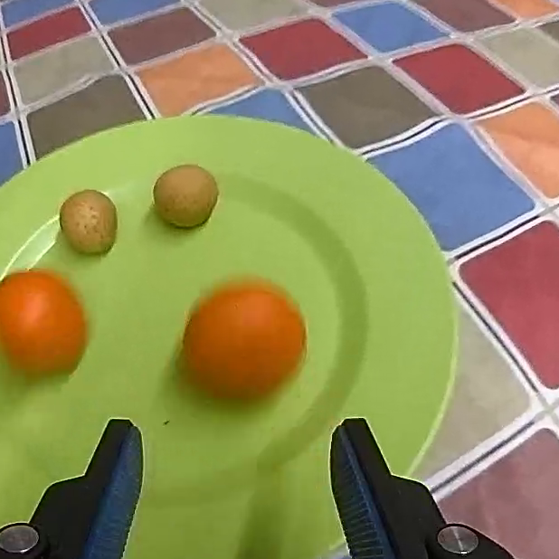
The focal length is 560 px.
the orange at 245,336_width (cm) = 4.1
distance from camera to the orange at 245,336 (cm) = 17.9
range to the green plate at 235,511 (cm) = 16.6
